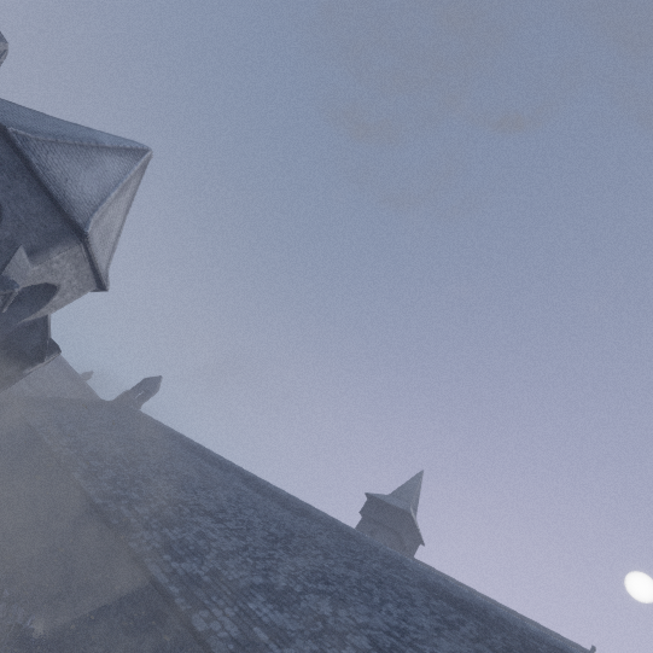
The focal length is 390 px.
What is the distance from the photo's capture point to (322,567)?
14288 millimetres

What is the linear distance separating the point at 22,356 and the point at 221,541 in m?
9.54

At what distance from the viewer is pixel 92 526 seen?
15597 mm

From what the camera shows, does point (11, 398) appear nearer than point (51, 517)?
No

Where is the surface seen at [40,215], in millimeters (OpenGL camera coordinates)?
(-7574, 2933, -10490)

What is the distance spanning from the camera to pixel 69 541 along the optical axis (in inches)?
607

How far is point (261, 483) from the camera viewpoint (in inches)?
893

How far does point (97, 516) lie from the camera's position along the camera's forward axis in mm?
16070

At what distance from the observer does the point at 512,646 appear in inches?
452

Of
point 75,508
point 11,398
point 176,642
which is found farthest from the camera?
point 11,398

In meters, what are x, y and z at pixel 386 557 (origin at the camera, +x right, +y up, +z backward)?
(2.58, -9.76, -16.13)

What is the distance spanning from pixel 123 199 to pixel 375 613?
1603 cm

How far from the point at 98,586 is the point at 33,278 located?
403 inches

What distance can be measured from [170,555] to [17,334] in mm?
8796

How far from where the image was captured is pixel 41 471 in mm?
20954

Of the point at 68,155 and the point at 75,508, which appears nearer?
the point at 68,155

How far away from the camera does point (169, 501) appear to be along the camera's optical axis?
18.0 m

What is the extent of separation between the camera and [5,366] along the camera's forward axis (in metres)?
11.4

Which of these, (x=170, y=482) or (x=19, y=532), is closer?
(x=19, y=532)

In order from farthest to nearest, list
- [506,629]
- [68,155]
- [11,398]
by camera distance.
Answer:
[11,398] > [506,629] > [68,155]

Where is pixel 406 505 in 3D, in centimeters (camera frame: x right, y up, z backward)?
(644, -1436, -3062)

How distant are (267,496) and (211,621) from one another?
1054 cm

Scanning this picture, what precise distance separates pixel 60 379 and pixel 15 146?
44822mm
